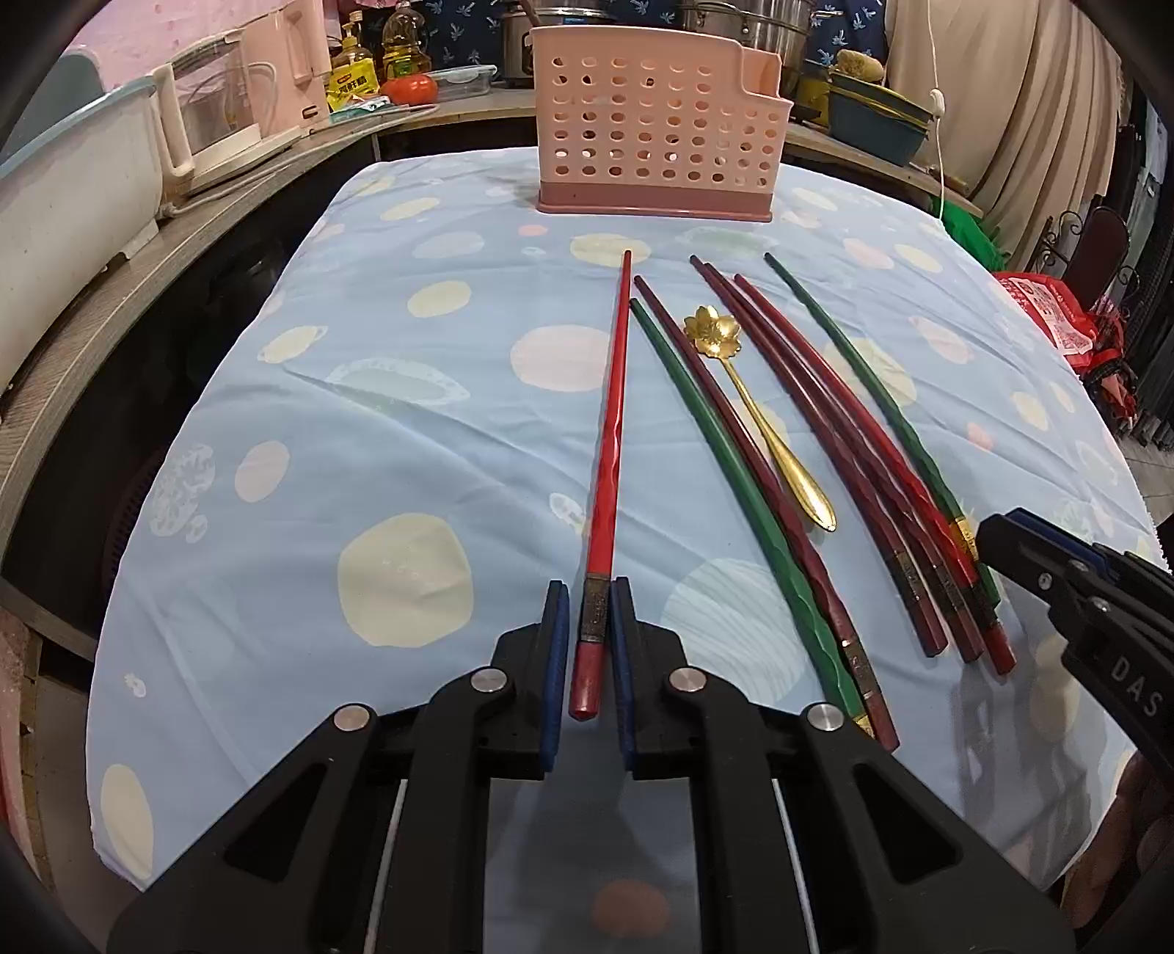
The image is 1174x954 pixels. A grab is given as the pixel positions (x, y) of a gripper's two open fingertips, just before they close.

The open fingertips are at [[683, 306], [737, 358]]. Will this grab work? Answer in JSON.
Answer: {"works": true}

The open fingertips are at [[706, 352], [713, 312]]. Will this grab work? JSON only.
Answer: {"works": true}

